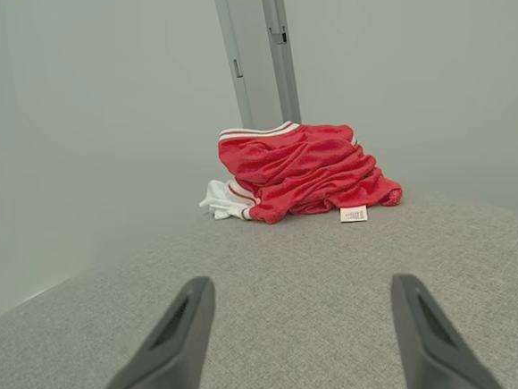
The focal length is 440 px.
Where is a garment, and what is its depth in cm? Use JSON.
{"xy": [300, 167], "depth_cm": 44.2}
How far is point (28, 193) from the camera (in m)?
0.743
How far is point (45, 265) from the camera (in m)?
0.795
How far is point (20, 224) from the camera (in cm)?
75.0
